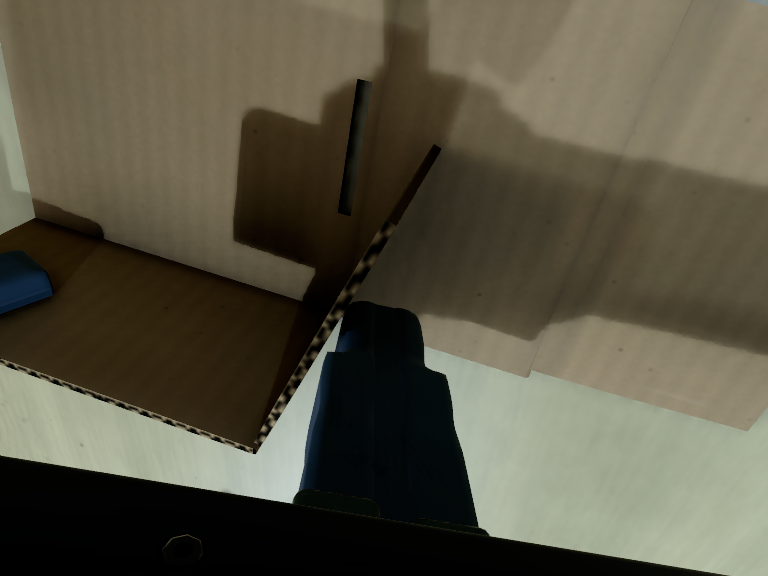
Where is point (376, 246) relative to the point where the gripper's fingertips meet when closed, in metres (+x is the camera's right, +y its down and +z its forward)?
(0.000, -0.023, -0.031)

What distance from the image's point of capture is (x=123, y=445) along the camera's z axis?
30.6 cm

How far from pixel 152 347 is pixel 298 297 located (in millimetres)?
58

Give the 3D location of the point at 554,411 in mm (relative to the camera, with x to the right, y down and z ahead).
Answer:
(67, 49, 215)

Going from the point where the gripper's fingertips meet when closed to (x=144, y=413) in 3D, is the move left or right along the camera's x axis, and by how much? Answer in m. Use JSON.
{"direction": "left", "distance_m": 0.069}

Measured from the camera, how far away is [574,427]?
21.6cm

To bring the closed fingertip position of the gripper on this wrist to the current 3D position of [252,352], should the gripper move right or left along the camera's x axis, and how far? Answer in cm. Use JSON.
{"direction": "left", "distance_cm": 4.3}

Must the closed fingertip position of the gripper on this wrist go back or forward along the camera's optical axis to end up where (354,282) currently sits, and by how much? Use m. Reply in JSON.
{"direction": "back", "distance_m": 0.029}

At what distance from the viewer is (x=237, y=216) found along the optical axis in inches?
8.02

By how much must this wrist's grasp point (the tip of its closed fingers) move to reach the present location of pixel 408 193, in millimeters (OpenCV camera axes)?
(8, -37, -17)

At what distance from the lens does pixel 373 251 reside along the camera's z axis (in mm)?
122

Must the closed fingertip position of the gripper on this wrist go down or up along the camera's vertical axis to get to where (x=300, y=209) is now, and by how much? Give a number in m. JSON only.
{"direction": "up", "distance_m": 0.041}

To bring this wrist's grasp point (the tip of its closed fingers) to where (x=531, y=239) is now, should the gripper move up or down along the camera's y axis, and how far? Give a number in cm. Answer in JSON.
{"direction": "up", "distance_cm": 2.9}

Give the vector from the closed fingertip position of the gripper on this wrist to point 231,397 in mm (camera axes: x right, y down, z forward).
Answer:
(-45, 21, 17)

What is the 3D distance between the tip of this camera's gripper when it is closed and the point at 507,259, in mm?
59

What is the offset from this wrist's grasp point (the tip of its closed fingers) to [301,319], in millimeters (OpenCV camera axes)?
(-29, -1, 54)

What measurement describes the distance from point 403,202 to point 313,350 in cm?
4.2

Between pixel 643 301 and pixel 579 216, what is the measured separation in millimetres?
37

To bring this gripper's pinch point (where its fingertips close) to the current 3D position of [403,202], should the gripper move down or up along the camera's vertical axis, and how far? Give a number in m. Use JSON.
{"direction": "up", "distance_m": 0.034}

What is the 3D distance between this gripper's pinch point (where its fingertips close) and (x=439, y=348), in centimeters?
6.3
